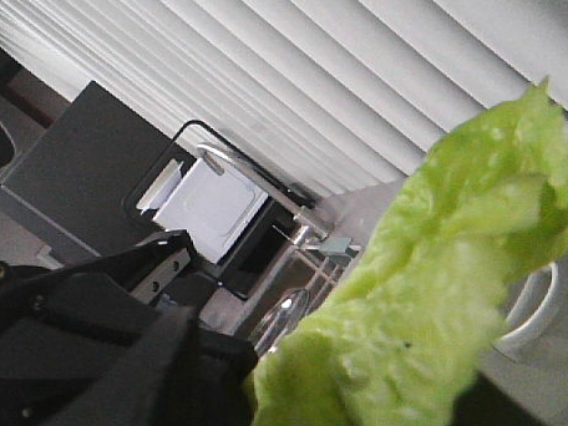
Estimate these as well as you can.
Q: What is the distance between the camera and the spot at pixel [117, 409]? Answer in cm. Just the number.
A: 8.1
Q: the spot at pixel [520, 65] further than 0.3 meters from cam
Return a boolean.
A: true
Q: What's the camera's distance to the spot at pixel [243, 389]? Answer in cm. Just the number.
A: 16.5
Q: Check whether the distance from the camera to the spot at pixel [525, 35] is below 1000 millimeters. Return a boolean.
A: true
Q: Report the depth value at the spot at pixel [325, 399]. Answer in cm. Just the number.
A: 10.3
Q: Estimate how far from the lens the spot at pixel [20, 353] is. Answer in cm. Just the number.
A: 17.9
